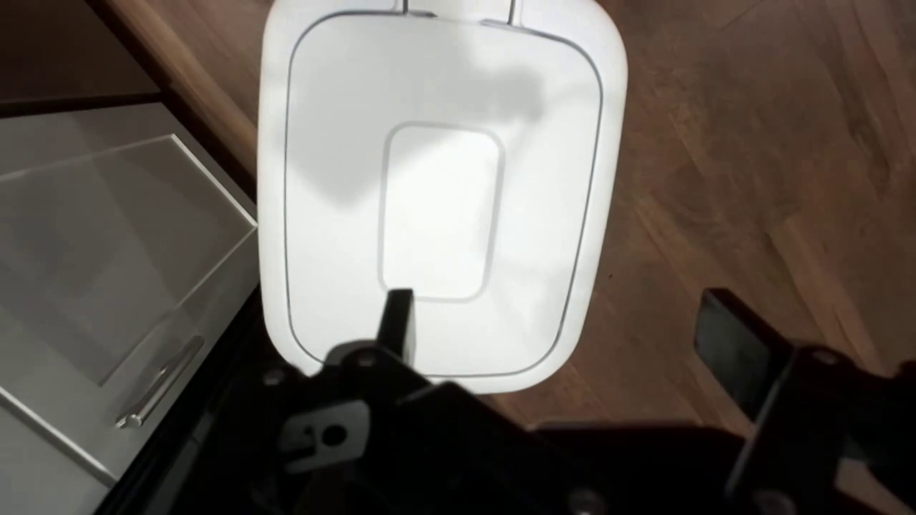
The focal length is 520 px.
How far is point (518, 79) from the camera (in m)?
0.434
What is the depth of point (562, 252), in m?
0.487
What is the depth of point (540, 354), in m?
0.527
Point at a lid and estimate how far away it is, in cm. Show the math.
Pixel: (444, 108)
Endpoints: (282, 188), (589, 204)
Apparent size = √((589 − 282)² + (204 − 188)²) = 307 px
Actual size ≈ 26.9 cm
Depth = focal length × actual size ÷ apparent size = 520 × 26.9 ÷ 307 = 45.6 cm
